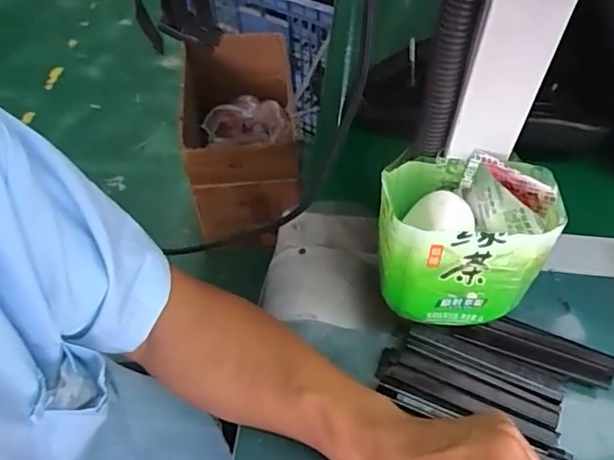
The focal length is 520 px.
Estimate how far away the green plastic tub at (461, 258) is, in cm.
34.9
